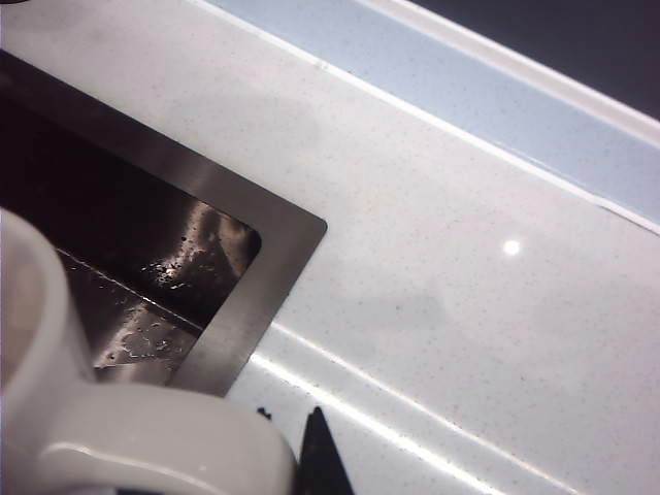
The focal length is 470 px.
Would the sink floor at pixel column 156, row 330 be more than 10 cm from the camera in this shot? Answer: Yes
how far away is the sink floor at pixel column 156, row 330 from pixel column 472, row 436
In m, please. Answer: 0.155 m
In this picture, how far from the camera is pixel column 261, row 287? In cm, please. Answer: 23.2 cm
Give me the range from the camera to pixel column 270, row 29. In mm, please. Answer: 303 mm
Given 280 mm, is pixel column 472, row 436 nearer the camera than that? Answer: Yes
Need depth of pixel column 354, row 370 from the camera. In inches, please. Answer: 8.8 in
